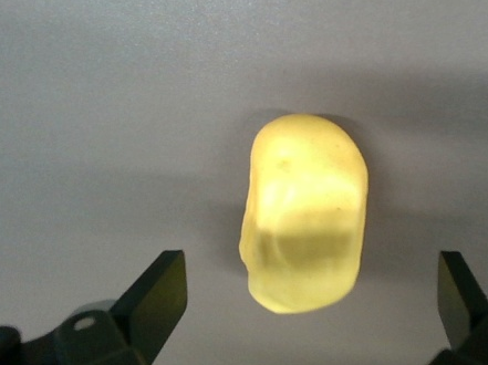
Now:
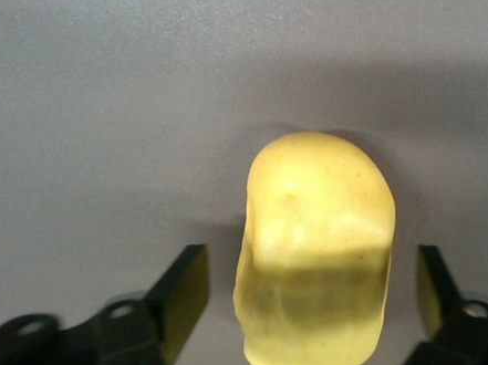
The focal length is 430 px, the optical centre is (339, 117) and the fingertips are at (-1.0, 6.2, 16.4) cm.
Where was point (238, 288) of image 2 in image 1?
[243, 235]
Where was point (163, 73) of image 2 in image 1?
[182, 68]
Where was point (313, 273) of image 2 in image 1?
[301, 222]
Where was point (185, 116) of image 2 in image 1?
[198, 103]
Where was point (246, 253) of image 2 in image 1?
[249, 208]
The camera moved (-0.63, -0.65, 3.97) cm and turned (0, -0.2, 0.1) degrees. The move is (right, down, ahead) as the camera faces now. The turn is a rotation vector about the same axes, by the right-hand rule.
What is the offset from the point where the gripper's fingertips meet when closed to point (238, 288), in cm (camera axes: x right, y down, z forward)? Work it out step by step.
Match in image 1: (243, 235)
Lens distortion: small
Without the rotation = (243, 235) rotated by (0, 0.2, -0.1) degrees = (245, 235)
Disparity in y = 235 − 288 = -53 px
Pixels from centre = 235 − 117 = 118 px
Depth = (focal length × move down − pixels from centre × move ahead) ÷ disparity = (430 × (-0.65) − 118 × 3.97) ÷ (-53) = (-279.5 − 468.46) ÷ (-53) = -747.96 ÷ (-53) = 14.1 cm
Right of the camera = (x − centre x) × depth ÷ focal length = (238 − 339) × 14.1 ÷ 430 = -3.3 cm
Down from the camera = (y − centre y) × depth ÷ focal length = (288 − 117) × 14.1 ÷ 430 = 5.6 cm
Offset = (right, down, depth) − fingertips = (-3.3, 5.6, 14.1) − (-1.0, 6.2, 16.4) = (-2.3, -0.6, -2.3) cm
Between the fingers? maybe
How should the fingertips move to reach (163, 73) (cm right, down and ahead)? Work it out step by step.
Match in image 1: (182, 68)
Lens distortion: small
Without the rotation = (182, 68) rotated by (0, 0.2, -0.1) degrees = (184, 68)
Disparity in x = 184 − 163 = 21 px
Pixels from centre = 184 − 339 = -155 px
Depth = (focal length × move right − pixels from centre × move ahead) ÷ disparity = (430 × (-0.63) − (-155) × 3.97) ÷ 21 = (-270.9 − (-615.35)) ÷ 21 = 344.45 ÷ 21 = 16.4 cm
Right of the camera = (x − centre x) × depth ÷ focal length = (163 − 339) × 16.4 ÷ 430 = -6.7 cm
Down from the camera = (y − centre y) × depth ÷ focal length = (73 − 117) × 16.4 ÷ 430 = -1.7 cm
Offset = (right, down, depth) − fingertips = (-6.7, -1.7, 16.4) − (-1.0, 6.2, 16.4) = (-5.7, -7.9, 0.0) cm
Between the fingers? no
